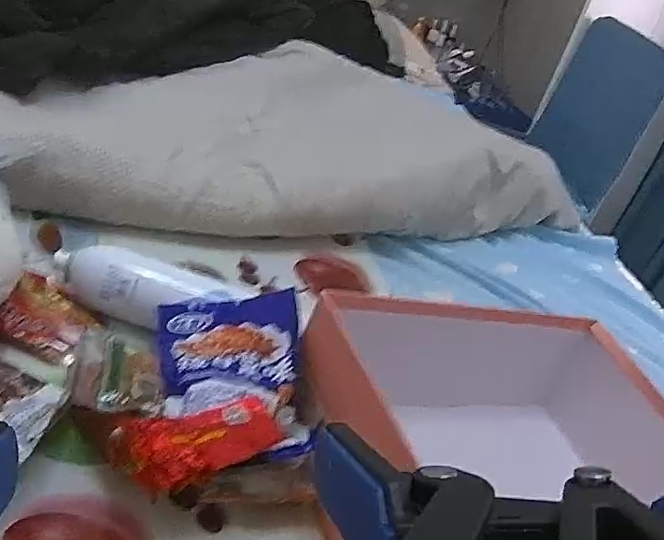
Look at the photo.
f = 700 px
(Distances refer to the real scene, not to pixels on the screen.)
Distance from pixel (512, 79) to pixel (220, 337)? approx. 198.7 cm
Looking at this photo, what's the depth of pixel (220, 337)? approx. 55.0 cm
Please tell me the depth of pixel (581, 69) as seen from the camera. approx. 201.7 cm
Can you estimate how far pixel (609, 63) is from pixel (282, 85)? approx. 140.1 cm
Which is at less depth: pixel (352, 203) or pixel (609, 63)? pixel (352, 203)
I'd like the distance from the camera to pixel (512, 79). approx. 227.0 cm
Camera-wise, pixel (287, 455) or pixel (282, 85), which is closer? pixel (287, 455)
